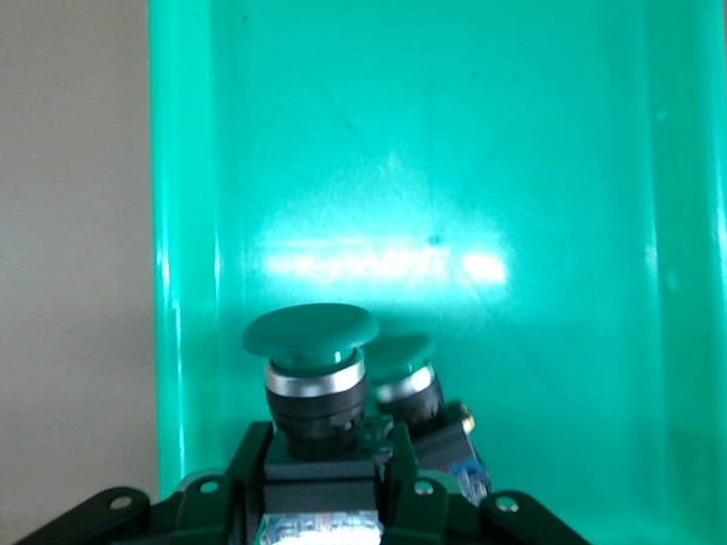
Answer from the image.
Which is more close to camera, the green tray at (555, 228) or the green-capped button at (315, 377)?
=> green-capped button
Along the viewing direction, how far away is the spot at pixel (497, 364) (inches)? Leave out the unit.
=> 8.8
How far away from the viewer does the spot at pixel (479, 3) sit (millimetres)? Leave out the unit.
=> 231
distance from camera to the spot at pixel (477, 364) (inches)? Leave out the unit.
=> 8.8
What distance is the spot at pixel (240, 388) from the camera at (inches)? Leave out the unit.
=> 8.8
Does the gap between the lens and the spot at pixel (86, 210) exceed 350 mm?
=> no
